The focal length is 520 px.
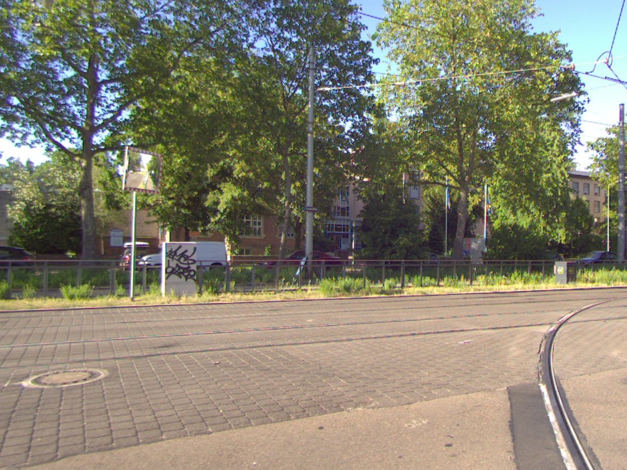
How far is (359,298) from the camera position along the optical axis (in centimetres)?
1233

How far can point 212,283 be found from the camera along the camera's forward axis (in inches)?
557

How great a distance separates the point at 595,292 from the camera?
14184 mm

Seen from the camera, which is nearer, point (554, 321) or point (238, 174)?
point (554, 321)

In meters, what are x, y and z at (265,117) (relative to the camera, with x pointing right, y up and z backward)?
(-2.25, 5.41, -25.33)

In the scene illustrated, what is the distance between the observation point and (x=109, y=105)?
2582 centimetres

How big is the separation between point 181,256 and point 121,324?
5199 millimetres

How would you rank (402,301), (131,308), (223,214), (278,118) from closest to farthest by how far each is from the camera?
(131,308) < (402,301) < (278,118) < (223,214)

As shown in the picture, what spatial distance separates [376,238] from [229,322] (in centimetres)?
1872

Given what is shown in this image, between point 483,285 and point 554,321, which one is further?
point 483,285

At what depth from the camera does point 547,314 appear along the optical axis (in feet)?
31.8

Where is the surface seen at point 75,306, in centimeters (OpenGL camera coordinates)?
(-451, -133, -1043)

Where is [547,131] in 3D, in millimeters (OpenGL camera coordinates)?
(25029, 10603, -53305)

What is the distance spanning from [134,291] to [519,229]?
24468mm

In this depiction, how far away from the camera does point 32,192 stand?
37473 millimetres

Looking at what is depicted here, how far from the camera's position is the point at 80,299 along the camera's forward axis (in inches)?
459

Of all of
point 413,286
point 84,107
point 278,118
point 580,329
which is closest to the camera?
point 580,329

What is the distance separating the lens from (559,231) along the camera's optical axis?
55073 mm

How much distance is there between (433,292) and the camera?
1421 centimetres

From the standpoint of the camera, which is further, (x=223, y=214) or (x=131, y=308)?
(x=223, y=214)

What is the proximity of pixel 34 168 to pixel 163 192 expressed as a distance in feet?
32.7

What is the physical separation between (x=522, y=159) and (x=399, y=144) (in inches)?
405

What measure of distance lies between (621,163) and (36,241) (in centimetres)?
4458
